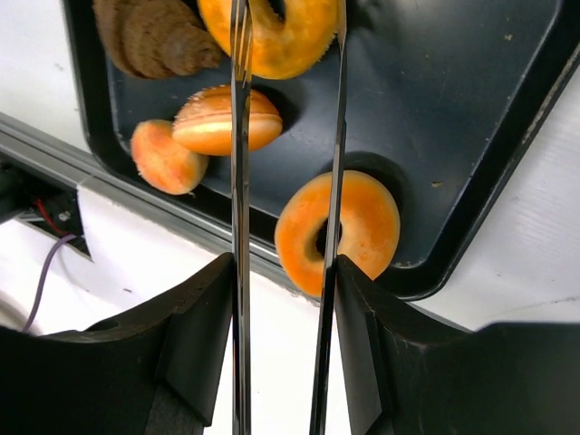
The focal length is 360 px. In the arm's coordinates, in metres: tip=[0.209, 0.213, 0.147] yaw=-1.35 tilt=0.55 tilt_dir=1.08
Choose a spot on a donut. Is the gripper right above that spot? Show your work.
Donut: at (369, 213)
Where the gripper would land: (369, 157)
Offset right in the picture: about 0.012 m
Offset up in the picture: about -0.024 m
Picture right, in the arm's axes = (cos(yaw), sin(yaw)) = (cos(-1.35), sin(-1.35)) = (0.219, -0.976)
Picture up, in the arm's axes = (-sin(yaw), cos(yaw)) = (0.976, 0.219)
Move = offset right * picture right + offset up * picture up = 0.012 * (0.219, -0.976) + (-0.024) * (0.976, 0.219) = (-0.021, -0.017) m
New position = tip + move = (0.209, 0.213) + (-0.021, -0.017) = (0.188, 0.196) m
Length of the move = sqrt((-0.021)^2 + (-0.017)^2) = 0.027 m
Lined up (within 0.02 m)? 0.027 >= 0.02, so no
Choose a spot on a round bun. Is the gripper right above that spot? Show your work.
Round bun: at (174, 169)
Where the gripper would land: (369, 157)
Offset right in the picture: about -0.149 m
Offset up in the picture: about -0.022 m
Picture right, in the arm's axes = (cos(yaw), sin(yaw)) = (cos(-1.35), sin(-1.35)) = (0.219, -0.976)
Picture up, in the arm's axes = (-sin(yaw), cos(yaw)) = (0.976, 0.219)
Move = offset right * picture right + offset up * picture up = -0.149 * (0.219, -0.976) + (-0.022) * (0.976, 0.219) = (-0.054, 0.141) m
New position = tip + move = (0.209, 0.213) + (-0.054, 0.141) = (0.155, 0.354) m
Length of the move = sqrt((-0.054)^2 + 0.141^2) = 0.151 m
Lined up (within 0.02 m)? 0.151 >= 0.02, so no
